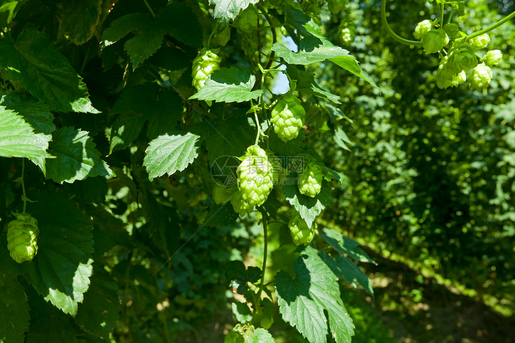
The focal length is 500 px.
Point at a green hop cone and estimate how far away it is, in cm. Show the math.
Location: (255, 176)
Edges: (253, 207), (256, 145)
Size in pixels = sqrt((256 - 253)^2 + (207 - 145)^2) = 62 px
True size ≈ 4.4 cm
Depth = focal length * true size / size in pixels = 500 * 4.4 / 62 = 35.5 cm
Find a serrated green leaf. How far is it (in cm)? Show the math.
Location: (61, 252)
Edges: (58, 193), (64, 312)
Size in pixels = sqrt((64 - 58)^2 + (312 - 193)^2) = 119 px
True size ≈ 9.8 cm
Depth = focal length * true size / size in pixels = 500 * 9.8 / 119 = 41.2 cm
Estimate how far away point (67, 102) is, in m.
0.40
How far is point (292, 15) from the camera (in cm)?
44.3
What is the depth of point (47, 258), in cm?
41.1
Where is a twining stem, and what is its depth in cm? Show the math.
Location: (264, 260)
Edges: (257, 307), (265, 215)
Size in pixels = sqrt((265 - 257)^2 + (307 - 215)^2) = 92 px
True size ≈ 8.5 cm
Depth = focal length * true size / size in pixels = 500 * 8.5 / 92 = 46.2 cm
